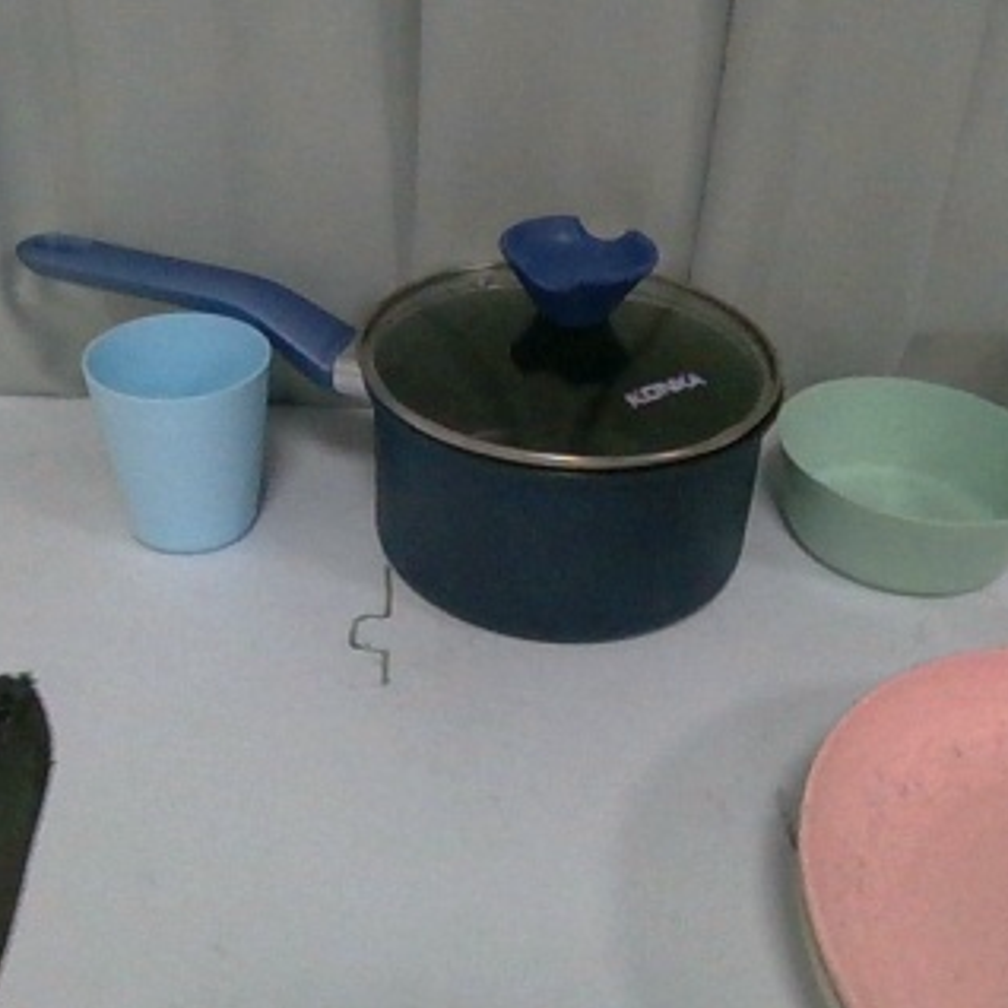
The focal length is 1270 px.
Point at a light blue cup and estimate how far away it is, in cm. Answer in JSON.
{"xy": [163, 404], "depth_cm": 49.3}
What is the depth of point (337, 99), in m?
0.538
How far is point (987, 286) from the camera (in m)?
0.599
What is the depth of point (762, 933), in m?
0.384
